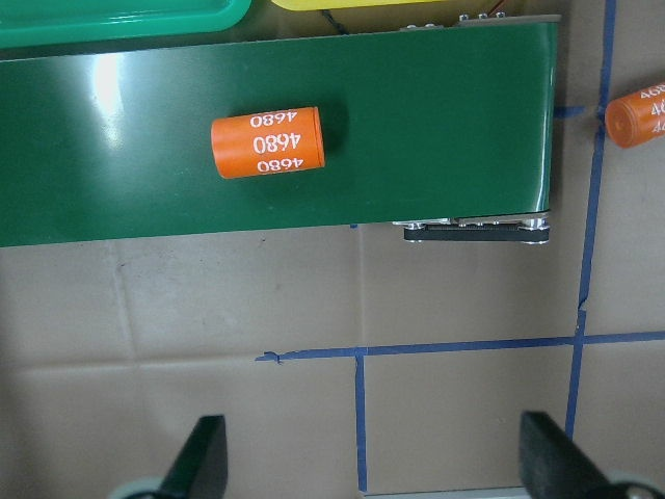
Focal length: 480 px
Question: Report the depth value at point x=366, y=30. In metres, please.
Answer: Looks like 0.434 m.

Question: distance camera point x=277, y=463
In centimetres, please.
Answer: It's roughly 56.3 cm from the lens.

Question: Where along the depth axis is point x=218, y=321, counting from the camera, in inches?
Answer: Its depth is about 20.1 in.

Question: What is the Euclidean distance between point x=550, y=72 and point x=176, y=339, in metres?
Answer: I get 0.439 m.

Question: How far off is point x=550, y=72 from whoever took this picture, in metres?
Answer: Maybe 0.379 m.

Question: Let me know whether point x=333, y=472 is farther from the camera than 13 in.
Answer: Yes

